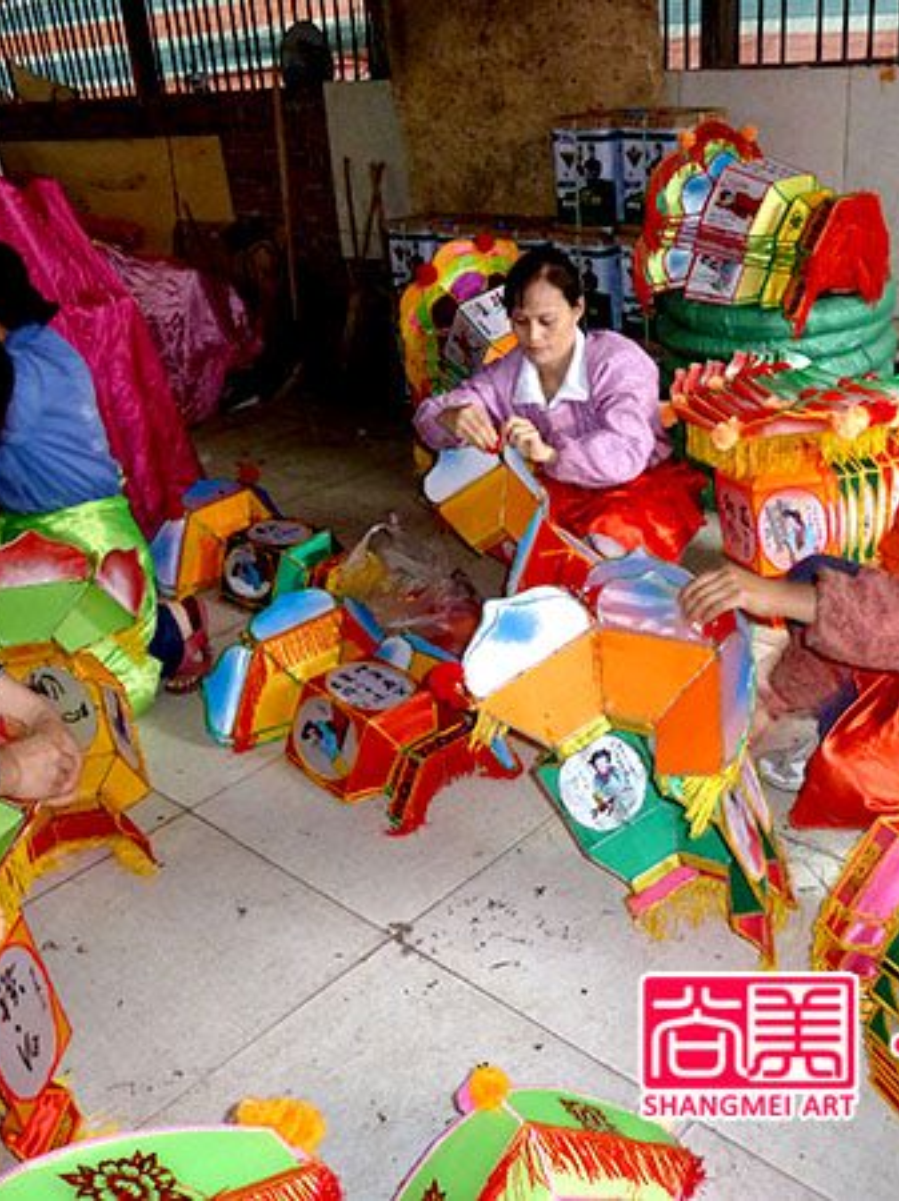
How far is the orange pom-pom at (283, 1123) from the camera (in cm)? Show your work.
Edges: (235, 1104), (323, 1140)
Actual size ≈ 8.8 cm
Size in the image = √((323 − 235)² + (1140 − 1104)²) = 95 px
Focal length ≈ 1160 px
Distance = focal length × actual size ÷ size in the image = 1160 × 8.8 ÷ 95 = 107.5 cm
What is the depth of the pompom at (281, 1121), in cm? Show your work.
Edges: (236, 1104), (323, 1140)
Actual size ≈ 8.8 cm
Size in the image = √((323 − 236)² + (1140 − 1104)²) = 94 px
Distance = focal length × actual size ÷ size in the image = 1160 × 8.8 ÷ 94 = 108.6 cm
